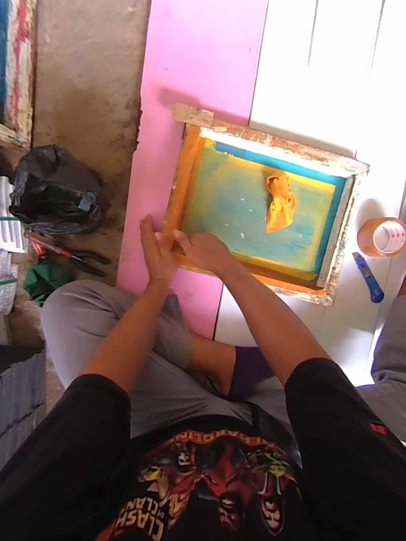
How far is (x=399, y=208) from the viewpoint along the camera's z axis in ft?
1.925

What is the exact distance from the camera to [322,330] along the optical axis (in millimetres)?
604

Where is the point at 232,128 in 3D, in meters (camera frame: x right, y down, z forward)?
(0.068, -0.331, 0.520)

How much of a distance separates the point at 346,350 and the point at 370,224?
33.9 cm

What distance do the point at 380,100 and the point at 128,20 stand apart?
650mm

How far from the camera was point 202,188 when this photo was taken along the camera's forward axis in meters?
0.553

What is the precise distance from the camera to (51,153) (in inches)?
16.25

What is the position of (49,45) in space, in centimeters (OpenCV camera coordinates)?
(-36.2, -53.2, 52.7)

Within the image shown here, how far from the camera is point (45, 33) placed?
52.2 cm

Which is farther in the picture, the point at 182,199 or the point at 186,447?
the point at 182,199

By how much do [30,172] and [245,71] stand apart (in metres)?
0.541

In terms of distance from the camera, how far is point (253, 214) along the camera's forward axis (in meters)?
0.579

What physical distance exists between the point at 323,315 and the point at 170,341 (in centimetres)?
41.3

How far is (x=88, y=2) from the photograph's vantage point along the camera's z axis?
52.4 cm

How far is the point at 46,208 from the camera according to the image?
481 millimetres

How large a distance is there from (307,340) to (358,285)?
36.4 cm

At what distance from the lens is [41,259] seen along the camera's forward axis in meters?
0.558

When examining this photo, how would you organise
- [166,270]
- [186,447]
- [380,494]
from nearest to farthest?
[380,494] < [186,447] < [166,270]

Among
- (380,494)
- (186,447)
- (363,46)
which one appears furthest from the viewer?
(363,46)

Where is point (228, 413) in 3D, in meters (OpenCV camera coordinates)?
(0.054, 0.298, 0.465)

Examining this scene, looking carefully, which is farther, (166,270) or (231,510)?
(166,270)

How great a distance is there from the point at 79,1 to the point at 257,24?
0.421 metres

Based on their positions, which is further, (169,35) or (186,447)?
(169,35)
